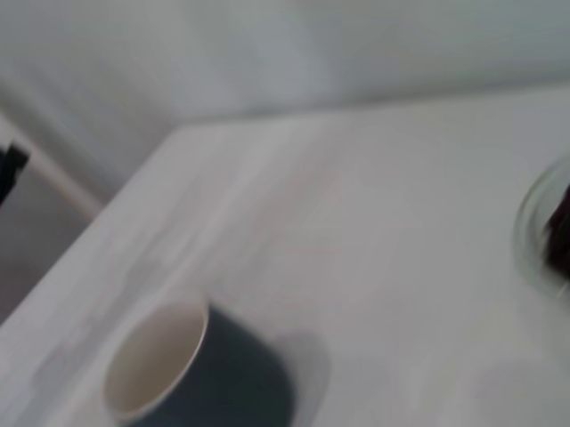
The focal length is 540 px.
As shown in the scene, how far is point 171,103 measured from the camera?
2.427 feet

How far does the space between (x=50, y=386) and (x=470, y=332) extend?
0.443 meters

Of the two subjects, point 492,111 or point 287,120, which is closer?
point 492,111

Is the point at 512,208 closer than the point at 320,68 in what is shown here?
Yes

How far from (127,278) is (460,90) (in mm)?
414

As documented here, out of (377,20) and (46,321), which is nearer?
(377,20)

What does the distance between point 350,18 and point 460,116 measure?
5.04 inches

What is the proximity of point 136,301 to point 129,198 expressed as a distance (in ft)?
0.838

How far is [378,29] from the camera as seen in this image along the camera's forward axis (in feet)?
1.537

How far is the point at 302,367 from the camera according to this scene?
0.385 m

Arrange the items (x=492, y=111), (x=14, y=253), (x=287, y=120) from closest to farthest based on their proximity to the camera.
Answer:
(x=492, y=111)
(x=287, y=120)
(x=14, y=253)

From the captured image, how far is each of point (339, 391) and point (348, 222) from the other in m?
0.155

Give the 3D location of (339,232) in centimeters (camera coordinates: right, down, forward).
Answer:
(4.2, 1.5, 46.0)

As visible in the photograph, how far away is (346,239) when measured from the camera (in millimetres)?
449

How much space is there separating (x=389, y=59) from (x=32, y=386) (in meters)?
0.501

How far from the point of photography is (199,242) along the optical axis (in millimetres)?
589

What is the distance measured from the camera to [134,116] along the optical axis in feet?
2.724

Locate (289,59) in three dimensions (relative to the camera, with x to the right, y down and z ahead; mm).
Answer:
(-2, -158, 549)

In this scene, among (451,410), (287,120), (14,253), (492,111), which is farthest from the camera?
(14,253)

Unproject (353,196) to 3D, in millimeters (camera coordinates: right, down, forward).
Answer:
(56, -17, 483)

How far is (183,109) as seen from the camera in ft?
2.424

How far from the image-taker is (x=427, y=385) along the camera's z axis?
321 mm

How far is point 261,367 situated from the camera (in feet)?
1.138
